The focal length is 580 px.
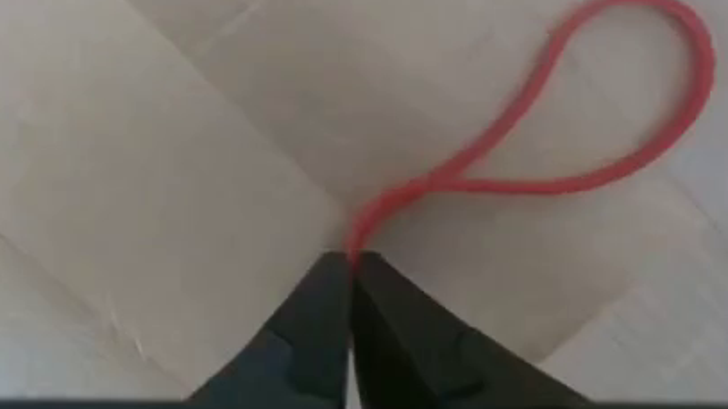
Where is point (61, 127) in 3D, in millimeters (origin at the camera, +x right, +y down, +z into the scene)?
(-45, -11, 81)

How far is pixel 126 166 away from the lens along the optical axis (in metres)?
0.085

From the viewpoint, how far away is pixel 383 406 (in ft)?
0.279

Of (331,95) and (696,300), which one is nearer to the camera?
(331,95)

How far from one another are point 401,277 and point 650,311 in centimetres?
4.9

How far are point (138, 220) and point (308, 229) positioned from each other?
2.7 centimetres

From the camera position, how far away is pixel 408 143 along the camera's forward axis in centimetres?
9.1

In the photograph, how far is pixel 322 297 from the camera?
3.16 inches

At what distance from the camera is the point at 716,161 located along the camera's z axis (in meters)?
0.101

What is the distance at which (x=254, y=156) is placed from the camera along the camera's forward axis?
3.45 inches

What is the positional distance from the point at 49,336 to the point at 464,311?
0.069 meters

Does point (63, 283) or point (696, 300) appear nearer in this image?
point (63, 283)

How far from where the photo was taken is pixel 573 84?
93 mm

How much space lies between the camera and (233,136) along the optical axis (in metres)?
0.086

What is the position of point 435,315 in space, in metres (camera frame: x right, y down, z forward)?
(0.009, 0.014, 0.077)

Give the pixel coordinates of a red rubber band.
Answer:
(617, 95)

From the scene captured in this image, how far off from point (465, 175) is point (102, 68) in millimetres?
58
